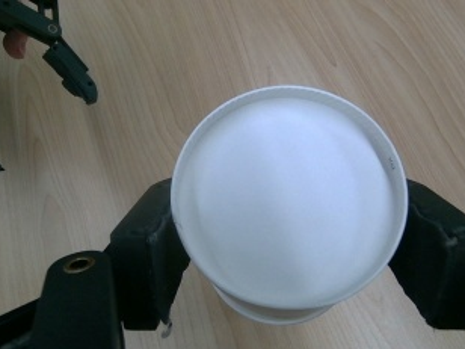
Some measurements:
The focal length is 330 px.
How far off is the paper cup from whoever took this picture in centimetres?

7.5 cm.

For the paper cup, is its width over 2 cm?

Yes.

